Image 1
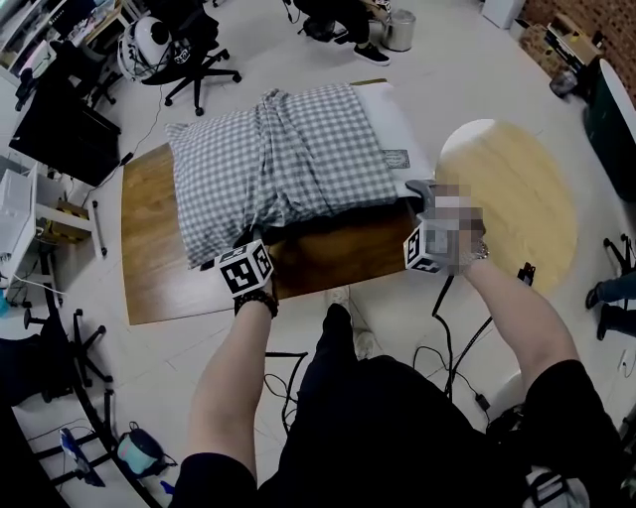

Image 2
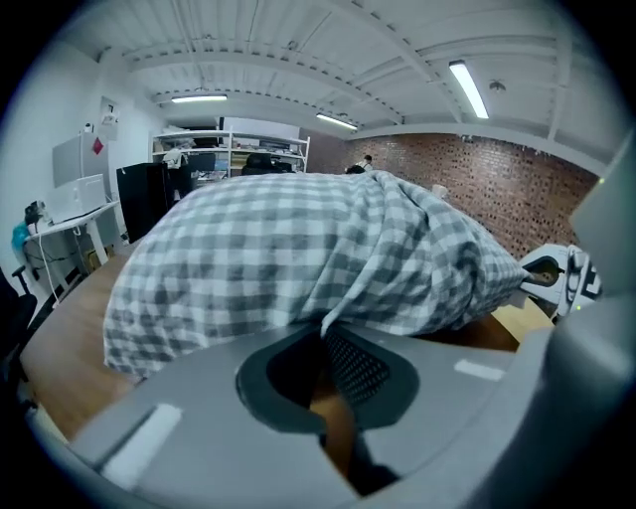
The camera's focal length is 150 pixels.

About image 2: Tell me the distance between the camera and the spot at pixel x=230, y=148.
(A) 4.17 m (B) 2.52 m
B
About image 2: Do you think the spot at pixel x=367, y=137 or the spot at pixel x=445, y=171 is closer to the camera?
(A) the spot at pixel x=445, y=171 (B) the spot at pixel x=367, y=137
A
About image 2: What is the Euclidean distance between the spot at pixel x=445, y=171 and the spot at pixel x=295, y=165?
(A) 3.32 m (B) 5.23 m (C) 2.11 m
A
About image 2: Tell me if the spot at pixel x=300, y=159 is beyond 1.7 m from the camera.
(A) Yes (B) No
A
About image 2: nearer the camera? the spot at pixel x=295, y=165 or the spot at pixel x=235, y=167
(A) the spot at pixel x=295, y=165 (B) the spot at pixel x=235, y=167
B
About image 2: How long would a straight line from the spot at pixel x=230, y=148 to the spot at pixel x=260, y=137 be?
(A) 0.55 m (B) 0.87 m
B
